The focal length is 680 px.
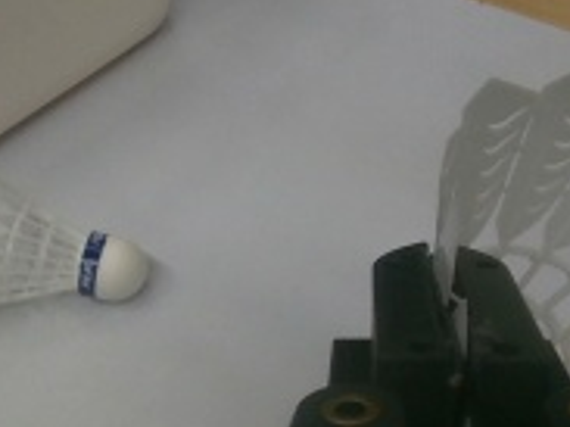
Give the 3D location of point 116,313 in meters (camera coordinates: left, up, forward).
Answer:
(0.066, -0.040, 0.277)

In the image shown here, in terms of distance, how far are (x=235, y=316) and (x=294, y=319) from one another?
2.4 centimetres

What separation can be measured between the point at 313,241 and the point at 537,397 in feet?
0.72

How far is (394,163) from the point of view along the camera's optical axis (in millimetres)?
318

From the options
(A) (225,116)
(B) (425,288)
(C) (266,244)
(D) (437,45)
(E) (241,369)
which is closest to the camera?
(B) (425,288)

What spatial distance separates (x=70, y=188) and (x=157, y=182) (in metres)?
0.04

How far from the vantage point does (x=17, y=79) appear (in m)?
0.34

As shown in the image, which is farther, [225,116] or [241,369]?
[225,116]

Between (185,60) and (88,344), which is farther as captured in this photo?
(185,60)

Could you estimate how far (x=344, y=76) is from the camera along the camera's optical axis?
1.203ft

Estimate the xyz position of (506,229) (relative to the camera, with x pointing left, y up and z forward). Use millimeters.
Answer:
(-53, -4, 158)

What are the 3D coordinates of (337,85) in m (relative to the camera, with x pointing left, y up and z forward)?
(-0.029, 0.067, 0.362)

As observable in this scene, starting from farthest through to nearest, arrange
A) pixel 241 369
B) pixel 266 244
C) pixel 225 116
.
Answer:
pixel 225 116 > pixel 266 244 > pixel 241 369

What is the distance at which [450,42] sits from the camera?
1.241 feet

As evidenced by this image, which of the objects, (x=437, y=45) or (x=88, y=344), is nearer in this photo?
(x=88, y=344)

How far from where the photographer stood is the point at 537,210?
15.5 cm

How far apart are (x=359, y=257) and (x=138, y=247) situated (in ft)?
0.29

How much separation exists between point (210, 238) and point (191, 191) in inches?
1.20

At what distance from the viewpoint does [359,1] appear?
41.4 centimetres

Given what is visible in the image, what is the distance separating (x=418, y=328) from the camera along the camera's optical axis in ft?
0.28

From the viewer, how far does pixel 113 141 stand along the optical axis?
0.35 meters

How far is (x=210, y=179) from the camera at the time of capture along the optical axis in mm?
323
